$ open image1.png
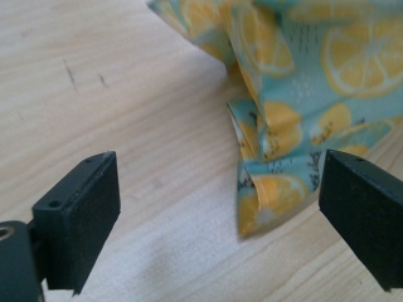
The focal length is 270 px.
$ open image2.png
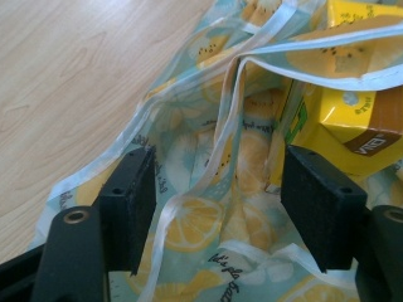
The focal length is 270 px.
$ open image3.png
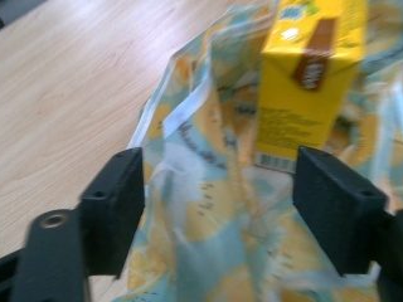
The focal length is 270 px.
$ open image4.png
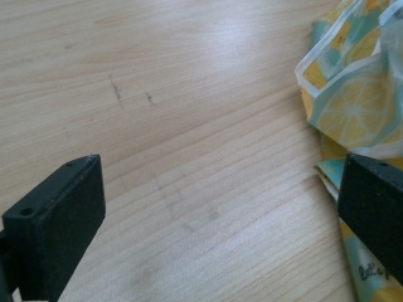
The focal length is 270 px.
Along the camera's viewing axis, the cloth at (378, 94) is 14.5 cm out.
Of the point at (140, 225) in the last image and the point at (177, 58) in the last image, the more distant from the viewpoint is the point at (177, 58) in the last image.
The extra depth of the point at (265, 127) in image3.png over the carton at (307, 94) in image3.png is 3.0 cm.
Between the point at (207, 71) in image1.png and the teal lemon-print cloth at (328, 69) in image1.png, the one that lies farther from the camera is the point at (207, 71) in image1.png.
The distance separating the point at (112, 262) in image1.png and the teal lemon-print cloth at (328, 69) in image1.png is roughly 15.2 cm.
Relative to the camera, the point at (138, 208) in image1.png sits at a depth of 15.6 cm.
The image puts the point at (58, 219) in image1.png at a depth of 6.3 cm.
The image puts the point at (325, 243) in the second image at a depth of 7.3 cm.
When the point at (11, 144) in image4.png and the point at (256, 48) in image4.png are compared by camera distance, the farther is the point at (256, 48) in image4.png.
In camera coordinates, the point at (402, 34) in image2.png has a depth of 9.7 cm.
